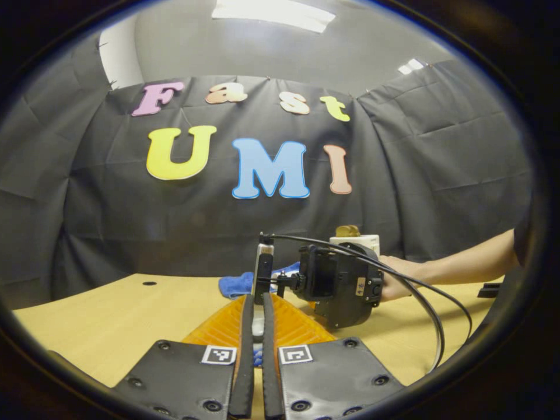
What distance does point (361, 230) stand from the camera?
97.8cm

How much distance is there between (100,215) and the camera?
56.8cm

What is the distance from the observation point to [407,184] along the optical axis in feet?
2.77

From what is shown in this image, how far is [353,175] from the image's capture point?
1011mm

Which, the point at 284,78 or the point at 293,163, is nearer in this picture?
the point at 293,163

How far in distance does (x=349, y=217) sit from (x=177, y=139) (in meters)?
0.97

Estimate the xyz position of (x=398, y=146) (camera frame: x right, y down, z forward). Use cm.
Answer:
(72.4, -42.7, 89.6)

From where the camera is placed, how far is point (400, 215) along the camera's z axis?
883mm

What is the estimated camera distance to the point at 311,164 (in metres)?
0.93

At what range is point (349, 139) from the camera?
105.5cm

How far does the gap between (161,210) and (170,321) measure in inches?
21.68

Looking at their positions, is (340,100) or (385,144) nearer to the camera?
(385,144)

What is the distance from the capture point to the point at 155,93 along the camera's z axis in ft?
2.34

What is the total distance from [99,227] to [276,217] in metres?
0.86

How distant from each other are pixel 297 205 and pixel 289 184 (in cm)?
12.0

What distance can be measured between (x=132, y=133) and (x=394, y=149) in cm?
146.4

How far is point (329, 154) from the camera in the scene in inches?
38.39

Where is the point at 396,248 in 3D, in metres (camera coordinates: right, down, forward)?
(0.654, 0.235, 0.877)

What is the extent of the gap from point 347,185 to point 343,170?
0.10 metres

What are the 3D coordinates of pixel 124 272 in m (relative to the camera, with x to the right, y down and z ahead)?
(-0.701, 0.325, 0.593)

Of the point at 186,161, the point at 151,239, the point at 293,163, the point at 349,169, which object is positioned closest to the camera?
the point at 151,239

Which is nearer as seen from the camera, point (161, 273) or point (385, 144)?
point (161, 273)

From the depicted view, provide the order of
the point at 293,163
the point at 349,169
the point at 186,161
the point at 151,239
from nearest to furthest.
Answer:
the point at 151,239 < the point at 186,161 < the point at 293,163 < the point at 349,169
